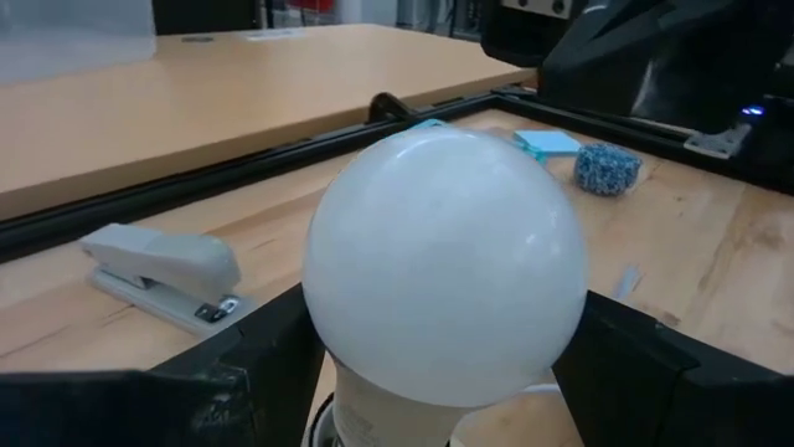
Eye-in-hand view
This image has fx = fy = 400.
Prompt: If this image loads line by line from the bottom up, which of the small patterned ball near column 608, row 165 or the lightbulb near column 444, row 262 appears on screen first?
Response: the lightbulb

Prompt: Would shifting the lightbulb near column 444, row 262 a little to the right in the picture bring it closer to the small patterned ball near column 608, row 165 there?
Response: yes

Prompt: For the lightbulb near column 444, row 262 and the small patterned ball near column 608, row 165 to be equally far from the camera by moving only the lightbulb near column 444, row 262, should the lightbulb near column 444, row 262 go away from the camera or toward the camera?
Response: away from the camera

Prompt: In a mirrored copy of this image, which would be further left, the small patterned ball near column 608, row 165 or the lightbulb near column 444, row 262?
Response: the small patterned ball

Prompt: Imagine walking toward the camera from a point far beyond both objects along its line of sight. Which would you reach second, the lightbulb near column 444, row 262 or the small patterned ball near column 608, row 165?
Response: the lightbulb

